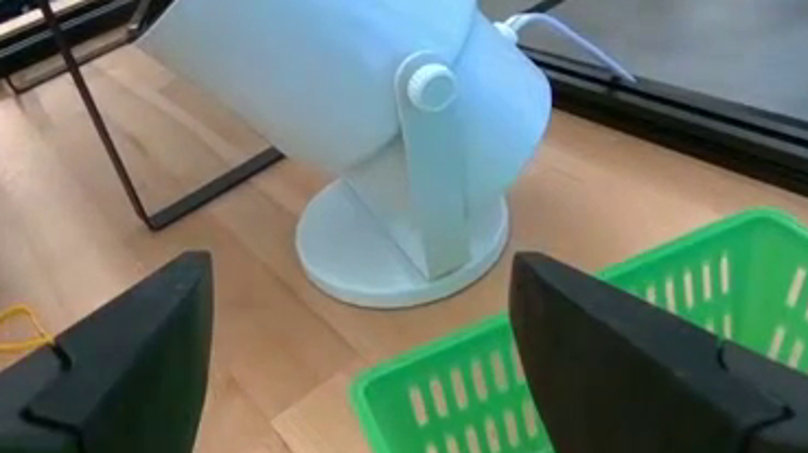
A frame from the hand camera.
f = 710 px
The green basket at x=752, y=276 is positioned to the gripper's right.
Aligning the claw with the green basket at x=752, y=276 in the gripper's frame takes 13.8 cm right and 6.2 cm down.
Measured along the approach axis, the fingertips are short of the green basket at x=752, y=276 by 11.2 cm.
